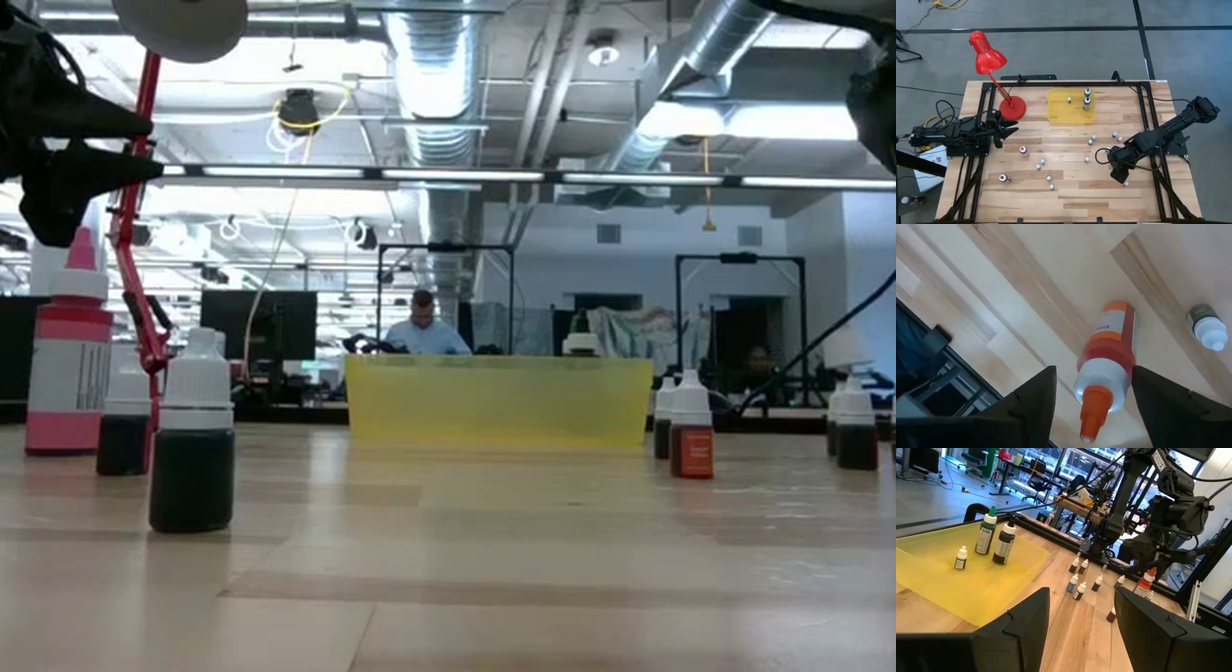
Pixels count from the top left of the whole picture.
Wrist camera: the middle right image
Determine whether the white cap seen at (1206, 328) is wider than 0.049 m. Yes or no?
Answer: No.
